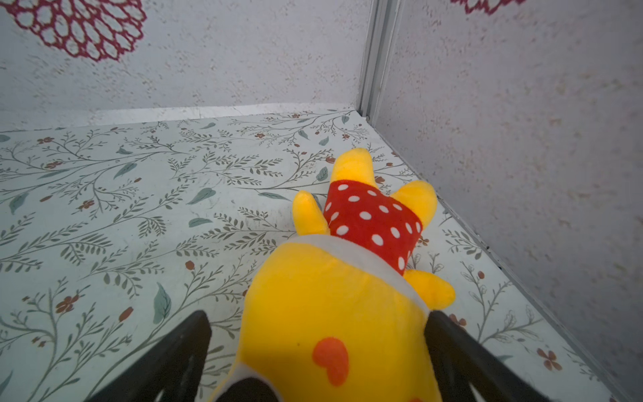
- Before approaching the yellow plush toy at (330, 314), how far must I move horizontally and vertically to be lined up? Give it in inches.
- right by 0.2 inches; up by 0.1 inches
